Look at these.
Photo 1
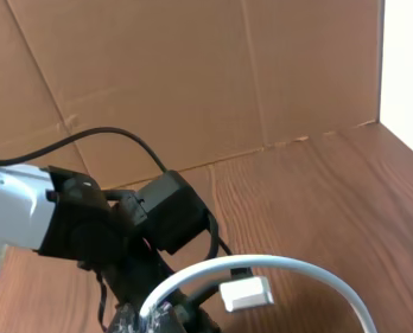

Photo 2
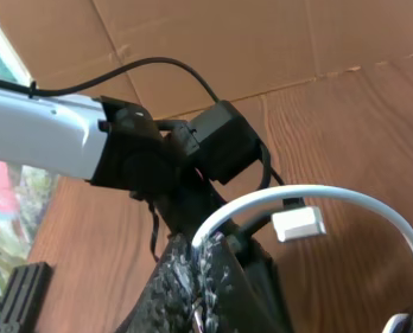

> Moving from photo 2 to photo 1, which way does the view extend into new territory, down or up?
up
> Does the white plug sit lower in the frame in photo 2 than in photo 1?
no
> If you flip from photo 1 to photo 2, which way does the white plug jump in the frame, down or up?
up
